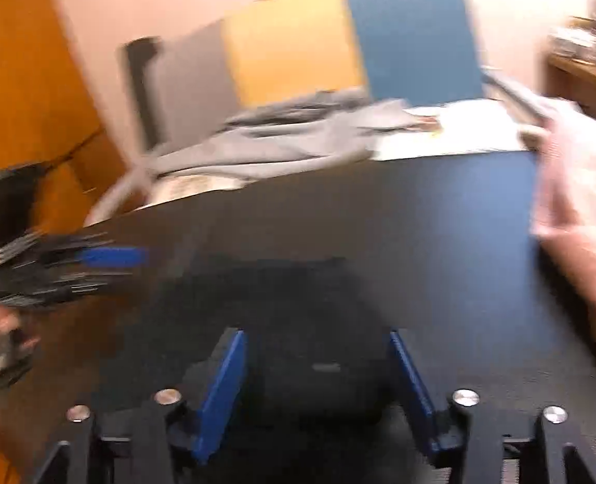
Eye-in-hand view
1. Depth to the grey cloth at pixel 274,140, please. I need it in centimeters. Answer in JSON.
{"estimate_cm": 74.8}
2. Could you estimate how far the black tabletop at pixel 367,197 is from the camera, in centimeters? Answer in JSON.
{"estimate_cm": 36.1}
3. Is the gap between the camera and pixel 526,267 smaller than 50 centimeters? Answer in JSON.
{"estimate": true}
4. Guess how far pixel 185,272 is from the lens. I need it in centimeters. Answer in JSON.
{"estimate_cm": 35.2}
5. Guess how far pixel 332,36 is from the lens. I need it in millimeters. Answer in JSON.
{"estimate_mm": 770}
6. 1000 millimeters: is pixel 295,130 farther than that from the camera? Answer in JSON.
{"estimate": false}
